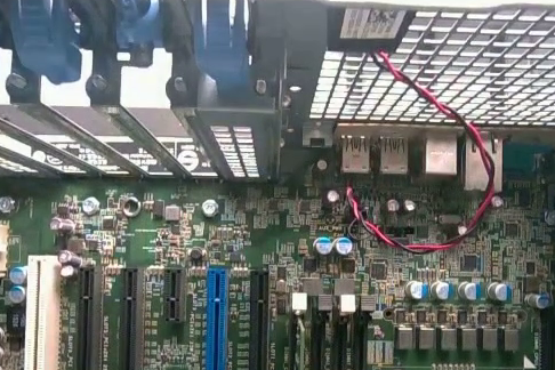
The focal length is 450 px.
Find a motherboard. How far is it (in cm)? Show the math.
Pixel: (201, 306)
Opposite edges: (4, 337), (545, 317)
Size in the image = √((545 - 4)² + (337 - 317)²) = 541 px
Actual size ≈ 26.9 cm
Distance = focal length · actual size / size in the image = 450 · 26.9 / 541 = 22.4 cm
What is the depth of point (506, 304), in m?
0.225
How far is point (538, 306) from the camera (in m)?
0.218
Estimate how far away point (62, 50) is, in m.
0.103
